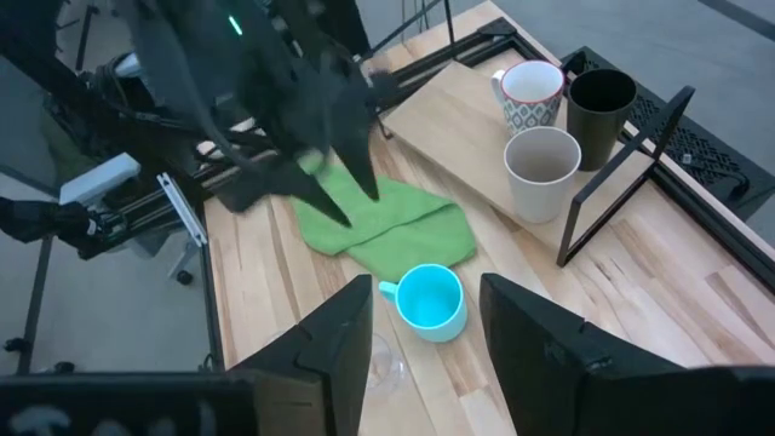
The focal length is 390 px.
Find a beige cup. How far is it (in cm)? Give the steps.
Pixel: (541, 155)
Edges: (542, 127), (542, 222)
Span in pixels = 222 − 127 = 95 px
Physical span ≈ 12.7 cm
Distance = focal length × physical span ÷ span in pixels = 390 × 12.7 ÷ 95 = 52.1 cm
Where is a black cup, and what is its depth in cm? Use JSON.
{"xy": [603, 90], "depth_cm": 50.7}
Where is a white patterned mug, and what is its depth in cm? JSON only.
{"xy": [526, 85], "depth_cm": 56.3}
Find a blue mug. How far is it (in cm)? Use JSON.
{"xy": [426, 296], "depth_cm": 54.9}
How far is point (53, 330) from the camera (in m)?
1.961
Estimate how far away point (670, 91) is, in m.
1.640
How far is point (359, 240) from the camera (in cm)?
66.5
